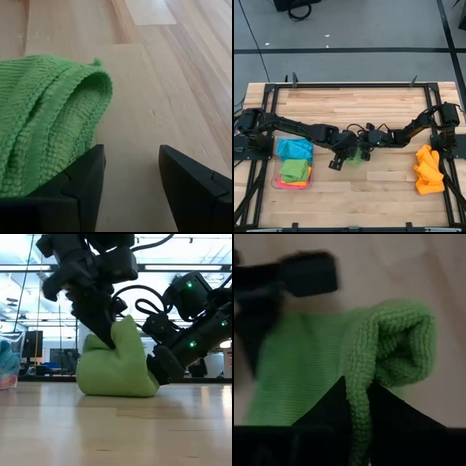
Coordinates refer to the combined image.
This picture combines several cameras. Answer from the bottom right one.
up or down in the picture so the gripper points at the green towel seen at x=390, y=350 up
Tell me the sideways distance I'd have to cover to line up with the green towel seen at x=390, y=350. 1.8 centimeters to the right
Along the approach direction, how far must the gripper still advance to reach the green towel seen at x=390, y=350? ~1.1 centimeters
